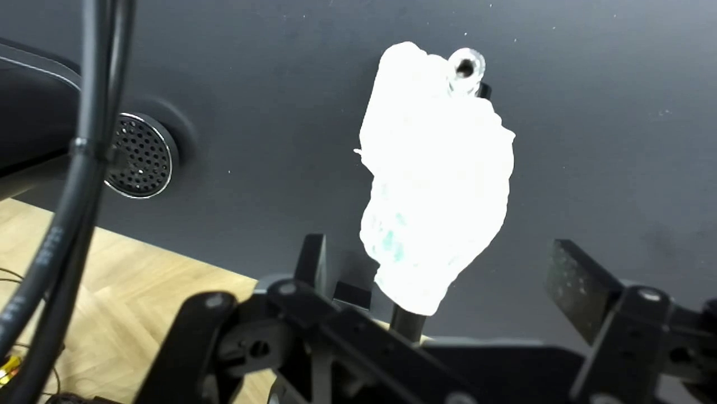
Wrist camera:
Operator: Is the spot at pixel column 432, row 43 further away from the camera than the spot at pixel column 103, row 246?
Robot: no
Operator: Depth to the spot at pixel column 206, row 49, please.
Robot: about 0.411 m
Operator: Please report the distance between the lens and the round drip tray at column 140, row 156.
Robot: about 0.427 m
Operator: Camera-to-spot at pixel column 66, row 104 range?
Robot: about 0.415 m
Operator: From where this photo was taken, how far away is the spot at pixel column 326, row 302?
Robot: about 0.108 m
Operator: The spot at pixel column 326, row 302 is how far from the spot at pixel column 5, row 97?
Robot: about 0.419 m
